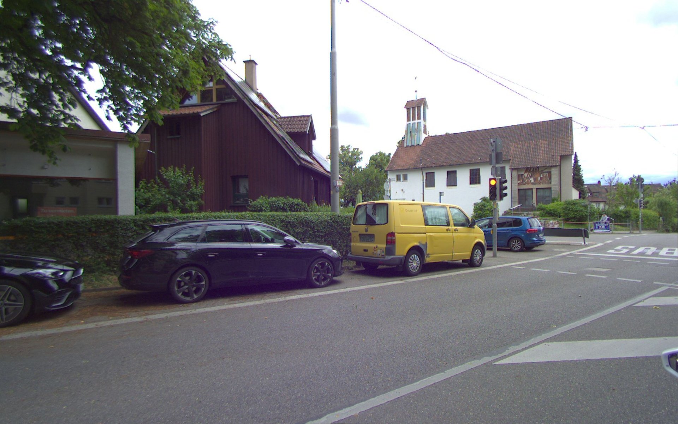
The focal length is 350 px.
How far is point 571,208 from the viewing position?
111ft

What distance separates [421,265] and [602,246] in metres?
11.3

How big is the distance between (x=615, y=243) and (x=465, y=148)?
118 ft

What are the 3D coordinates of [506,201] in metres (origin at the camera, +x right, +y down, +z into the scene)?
(22.44, -1.67, 47.36)

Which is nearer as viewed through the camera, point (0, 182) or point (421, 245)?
point (421, 245)

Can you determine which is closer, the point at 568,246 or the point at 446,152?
the point at 568,246

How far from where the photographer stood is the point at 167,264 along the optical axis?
598cm

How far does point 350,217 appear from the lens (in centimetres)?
999

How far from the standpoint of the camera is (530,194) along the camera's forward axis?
44411 mm

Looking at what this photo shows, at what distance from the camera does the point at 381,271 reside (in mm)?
9480

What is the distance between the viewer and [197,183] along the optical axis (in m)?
14.3

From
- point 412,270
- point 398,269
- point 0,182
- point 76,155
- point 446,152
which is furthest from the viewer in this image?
point 446,152

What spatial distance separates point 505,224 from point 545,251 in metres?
2.17

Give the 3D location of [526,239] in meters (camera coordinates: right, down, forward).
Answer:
(8.34, 1.07, 15.66)

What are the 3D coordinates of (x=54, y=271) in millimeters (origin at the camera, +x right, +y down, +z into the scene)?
(-4325, 826, 5231)

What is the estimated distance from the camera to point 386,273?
909 centimetres

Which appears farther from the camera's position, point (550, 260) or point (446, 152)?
point (446, 152)

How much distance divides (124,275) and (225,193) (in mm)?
11208

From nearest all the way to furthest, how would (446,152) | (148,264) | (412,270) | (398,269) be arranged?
(148,264) < (412,270) < (398,269) < (446,152)

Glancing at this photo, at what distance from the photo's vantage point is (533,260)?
11810 millimetres

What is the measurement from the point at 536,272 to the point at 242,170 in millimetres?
12688

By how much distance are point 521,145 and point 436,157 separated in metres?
11.3

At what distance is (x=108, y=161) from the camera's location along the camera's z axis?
1228 cm
